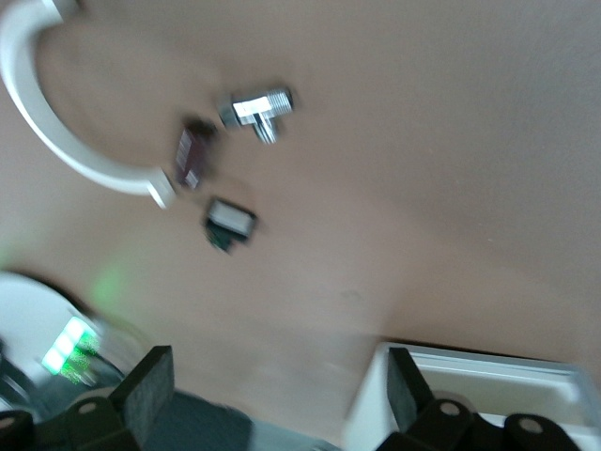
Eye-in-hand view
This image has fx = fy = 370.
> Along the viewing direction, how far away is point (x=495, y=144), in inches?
11.9 inches.
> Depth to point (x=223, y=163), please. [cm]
34.7 centimetres.
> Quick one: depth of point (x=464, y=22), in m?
0.244 metres.
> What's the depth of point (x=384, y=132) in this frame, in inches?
12.0 inches.
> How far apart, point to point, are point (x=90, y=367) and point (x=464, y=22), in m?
0.705 metres.
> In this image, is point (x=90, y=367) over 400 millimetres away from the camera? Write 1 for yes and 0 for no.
1
